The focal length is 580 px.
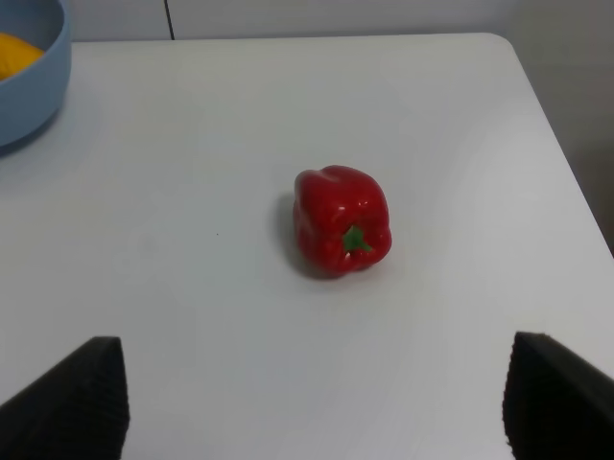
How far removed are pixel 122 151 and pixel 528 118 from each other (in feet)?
1.327

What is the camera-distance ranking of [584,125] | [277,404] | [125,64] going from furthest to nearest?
[584,125]
[125,64]
[277,404]

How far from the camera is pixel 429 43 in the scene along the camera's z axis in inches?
26.63

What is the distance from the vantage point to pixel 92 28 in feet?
2.138

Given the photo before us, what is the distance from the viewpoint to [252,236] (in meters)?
0.492

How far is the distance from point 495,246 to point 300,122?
230 mm

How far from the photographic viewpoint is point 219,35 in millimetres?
672

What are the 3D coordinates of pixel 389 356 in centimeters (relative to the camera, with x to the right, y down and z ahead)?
(6.1, 8.9, 42.0)

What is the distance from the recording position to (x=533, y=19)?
691 millimetres

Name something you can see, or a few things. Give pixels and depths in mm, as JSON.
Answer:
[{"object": "mango-like fruit", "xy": [17, 54], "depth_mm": 523}]

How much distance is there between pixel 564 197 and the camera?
20.38 inches

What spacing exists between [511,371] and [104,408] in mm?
80

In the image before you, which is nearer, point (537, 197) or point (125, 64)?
point (537, 197)

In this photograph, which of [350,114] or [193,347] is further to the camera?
[350,114]

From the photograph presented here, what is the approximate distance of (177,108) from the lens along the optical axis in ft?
1.979

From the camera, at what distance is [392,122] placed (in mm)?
588

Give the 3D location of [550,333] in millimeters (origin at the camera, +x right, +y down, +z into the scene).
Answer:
(181, 74, 430)

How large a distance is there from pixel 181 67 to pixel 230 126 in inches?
4.69
